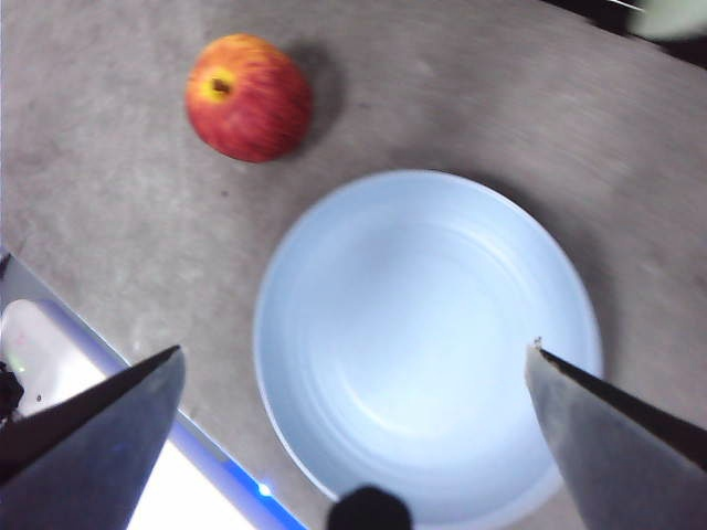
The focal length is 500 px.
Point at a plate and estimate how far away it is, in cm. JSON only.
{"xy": [430, 346], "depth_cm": 30.5}
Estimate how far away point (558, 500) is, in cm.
27.9
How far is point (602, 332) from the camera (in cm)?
27.5
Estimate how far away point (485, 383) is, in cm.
29.2
